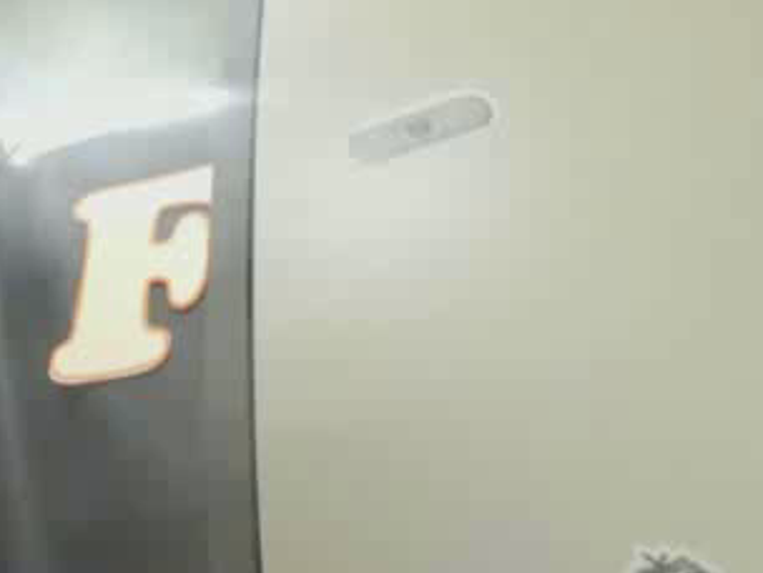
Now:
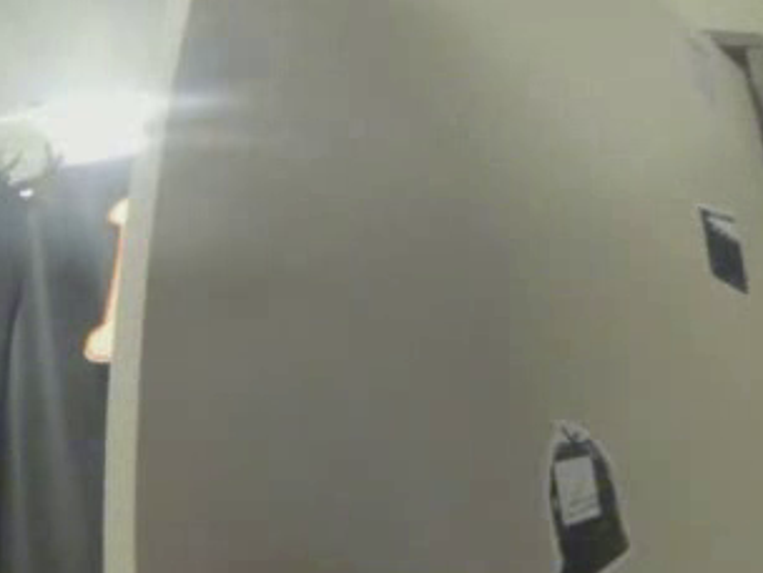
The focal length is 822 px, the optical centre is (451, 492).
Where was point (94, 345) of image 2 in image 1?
[62, 364]
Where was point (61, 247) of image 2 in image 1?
[15, 252]
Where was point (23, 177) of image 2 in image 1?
out of view
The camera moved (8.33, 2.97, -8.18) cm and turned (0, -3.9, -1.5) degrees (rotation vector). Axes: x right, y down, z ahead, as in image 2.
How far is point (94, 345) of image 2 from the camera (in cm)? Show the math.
Same point in image 1: (62, 364)
Lens distortion: too large to triangulate
Depth by eye ≈ 100.9 cm
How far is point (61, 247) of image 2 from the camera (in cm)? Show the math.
Same point in image 1: (15, 252)
Lens distortion: too large to triangulate
Depth by eye ≈ 105.3 cm
